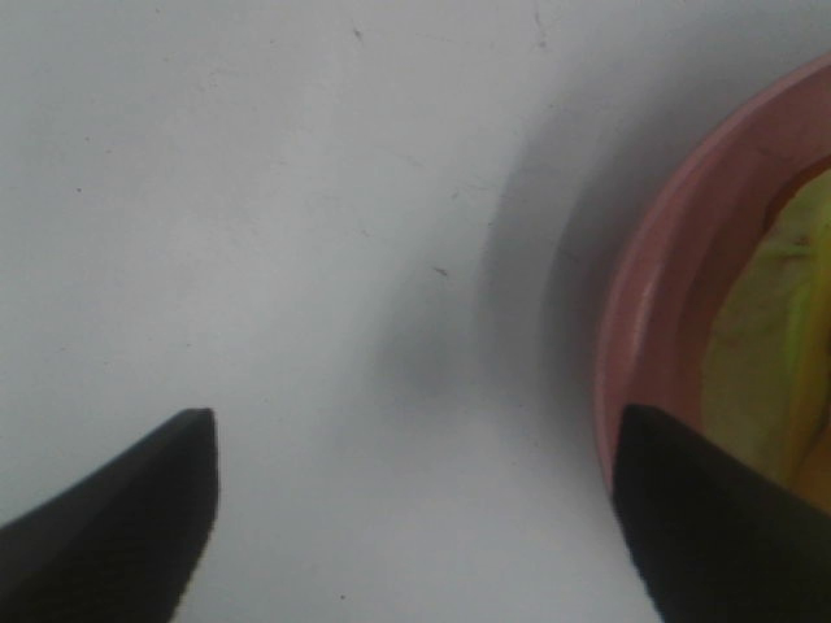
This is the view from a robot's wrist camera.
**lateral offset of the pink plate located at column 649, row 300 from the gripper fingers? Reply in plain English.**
The lateral move that lines the hand up with the pink plate located at column 649, row 300 is 8.0 centimeters to the right.

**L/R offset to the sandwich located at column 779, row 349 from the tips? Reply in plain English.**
The off-center distance of the sandwich located at column 779, row 349 from the gripper centerline is 10.8 centimeters to the right.

